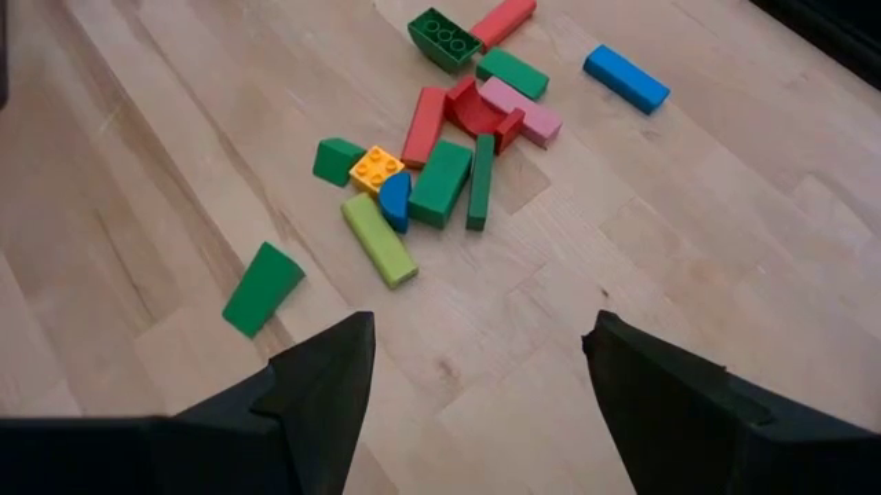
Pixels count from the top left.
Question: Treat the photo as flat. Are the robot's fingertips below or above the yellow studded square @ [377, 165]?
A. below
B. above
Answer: A.

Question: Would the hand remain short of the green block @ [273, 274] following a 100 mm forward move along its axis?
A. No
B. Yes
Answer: B.

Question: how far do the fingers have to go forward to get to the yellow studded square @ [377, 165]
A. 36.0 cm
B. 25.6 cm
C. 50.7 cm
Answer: B.

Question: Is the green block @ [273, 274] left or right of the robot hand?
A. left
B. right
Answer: A.

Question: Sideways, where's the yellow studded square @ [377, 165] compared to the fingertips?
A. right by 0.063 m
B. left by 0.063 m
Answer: B.

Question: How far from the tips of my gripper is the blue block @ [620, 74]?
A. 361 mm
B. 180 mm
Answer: A.

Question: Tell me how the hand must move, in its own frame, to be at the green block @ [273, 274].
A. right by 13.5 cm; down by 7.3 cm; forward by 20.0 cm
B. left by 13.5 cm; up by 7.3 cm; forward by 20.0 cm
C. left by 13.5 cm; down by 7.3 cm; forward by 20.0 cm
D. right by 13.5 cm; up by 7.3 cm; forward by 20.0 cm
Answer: C.

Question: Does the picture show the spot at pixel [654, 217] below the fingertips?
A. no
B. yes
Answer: A.

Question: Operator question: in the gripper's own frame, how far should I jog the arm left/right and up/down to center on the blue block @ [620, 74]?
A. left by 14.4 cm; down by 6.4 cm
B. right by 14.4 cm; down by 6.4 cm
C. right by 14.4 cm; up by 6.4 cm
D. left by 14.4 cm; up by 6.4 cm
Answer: C.

